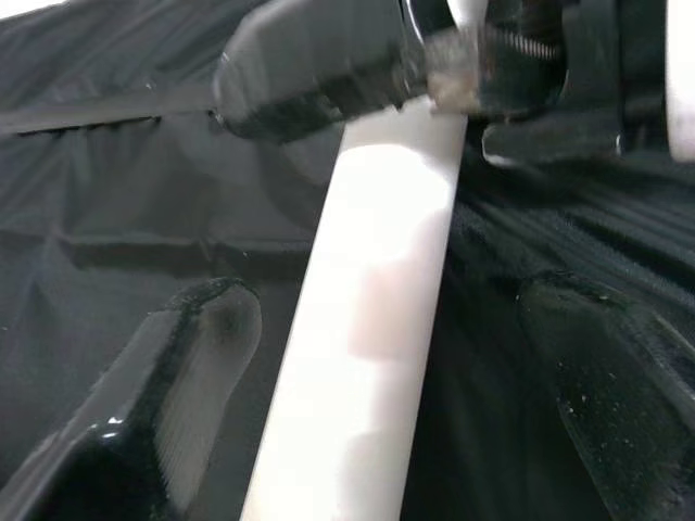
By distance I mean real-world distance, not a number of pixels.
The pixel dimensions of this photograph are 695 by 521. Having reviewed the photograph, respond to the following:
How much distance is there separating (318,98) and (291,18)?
0.049ft

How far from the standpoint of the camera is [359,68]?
81 millimetres

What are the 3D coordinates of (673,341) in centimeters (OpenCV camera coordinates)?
(4.6, 1.2, 6.4)

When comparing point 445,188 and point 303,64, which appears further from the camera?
point 445,188

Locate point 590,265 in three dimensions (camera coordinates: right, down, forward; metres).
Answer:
(0.064, 0.002, 0.119)

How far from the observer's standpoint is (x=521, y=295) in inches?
3.98

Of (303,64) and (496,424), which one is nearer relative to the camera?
(303,64)

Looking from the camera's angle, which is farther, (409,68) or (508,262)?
(508,262)

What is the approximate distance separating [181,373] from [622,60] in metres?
0.09

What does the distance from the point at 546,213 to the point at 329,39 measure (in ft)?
0.27

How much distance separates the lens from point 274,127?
0.327ft

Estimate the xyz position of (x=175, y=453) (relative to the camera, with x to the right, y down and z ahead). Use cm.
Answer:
(-2.5, 2.8, 6.3)

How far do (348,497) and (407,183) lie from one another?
7.5cm

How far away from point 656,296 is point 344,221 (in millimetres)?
80

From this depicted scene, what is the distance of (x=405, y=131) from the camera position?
0.380 ft

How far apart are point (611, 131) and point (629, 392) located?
1.68 inches

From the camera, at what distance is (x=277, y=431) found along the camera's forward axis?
106 mm

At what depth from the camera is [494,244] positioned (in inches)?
5.20

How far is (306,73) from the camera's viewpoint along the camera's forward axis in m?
0.08

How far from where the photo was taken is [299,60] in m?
0.08

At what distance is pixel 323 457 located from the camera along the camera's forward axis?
0.10 metres
